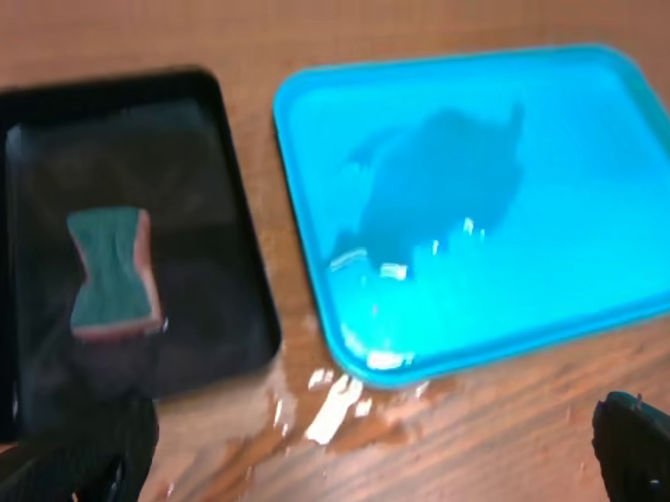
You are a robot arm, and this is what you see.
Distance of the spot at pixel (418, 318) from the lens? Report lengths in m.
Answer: 0.364
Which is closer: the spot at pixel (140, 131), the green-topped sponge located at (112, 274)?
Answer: green-topped sponge located at (112, 274)
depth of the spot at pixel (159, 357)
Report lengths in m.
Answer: 0.339
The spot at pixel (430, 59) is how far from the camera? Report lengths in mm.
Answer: 462
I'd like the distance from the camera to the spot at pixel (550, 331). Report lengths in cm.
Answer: 36.5
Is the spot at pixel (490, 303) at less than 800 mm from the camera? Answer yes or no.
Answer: yes
